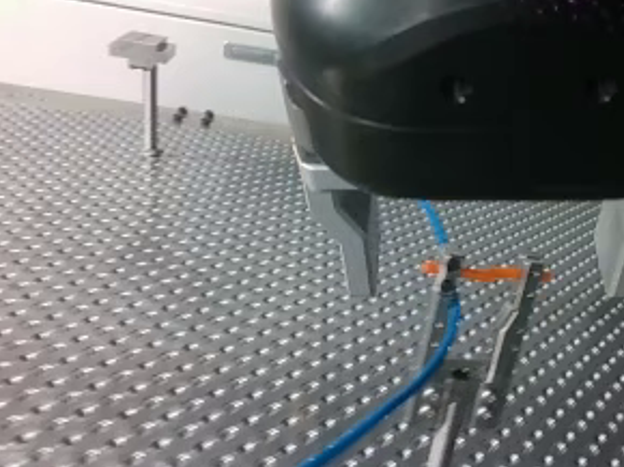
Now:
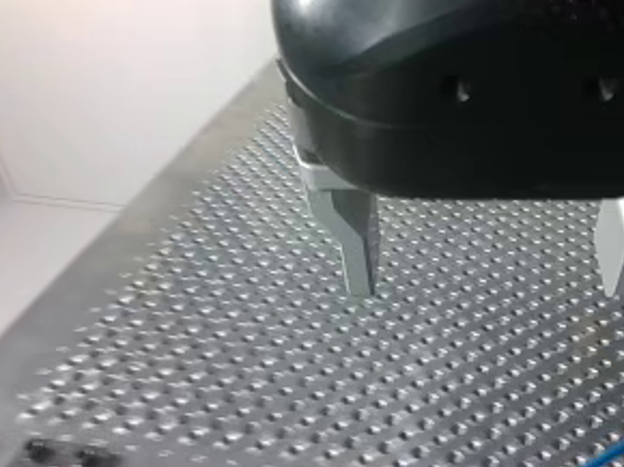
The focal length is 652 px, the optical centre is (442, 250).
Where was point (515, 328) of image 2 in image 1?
[167, 412]
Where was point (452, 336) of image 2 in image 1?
[66, 430]
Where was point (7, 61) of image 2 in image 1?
out of view
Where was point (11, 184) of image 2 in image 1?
out of view
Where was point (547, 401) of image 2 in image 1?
out of view
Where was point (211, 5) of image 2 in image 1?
out of view
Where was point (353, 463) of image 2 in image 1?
out of view
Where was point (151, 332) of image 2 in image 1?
out of view
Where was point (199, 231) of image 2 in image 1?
out of view
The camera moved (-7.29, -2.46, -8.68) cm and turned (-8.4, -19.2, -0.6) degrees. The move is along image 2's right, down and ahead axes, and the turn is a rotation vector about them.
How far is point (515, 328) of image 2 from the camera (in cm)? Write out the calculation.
In image 1: (167, 412)
Lens distortion: small
With the camera's turn undone = (167, 412) rotated by (8.4, 19.2, 0.6) degrees = (403, 303)
Parallax in x = 403 - 515 = -112 px
Pixels from centre = 403 - 442 = -39 px
Depth = (focal length * move right - pixels from centre * move ahead) / parallax = (652 * (-7.29) - (-39) * (-8.68)) / (-112) = (-4753.08 - 338.52) / (-112) = -5091.6 / (-112) = 45.5 cm
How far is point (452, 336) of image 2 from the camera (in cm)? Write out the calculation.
In image 1: (66, 430)
Lens distortion: small
With the camera's turn undone = (66, 430) rotated by (8.4, 19.2, 0.6) degrees = (323, 313)
Parallax in x = 323 - 452 = -129 px
Pixels from centre = 323 - 442 = -119 px
Depth = (focal length * move right - pixels from centre * move ahead) / parallax = (652 * (-7.29) - (-119) * (-8.68)) / (-129) = (-4753.08 - 1032.92) / (-129) = -5786 / (-129) = 44.9 cm
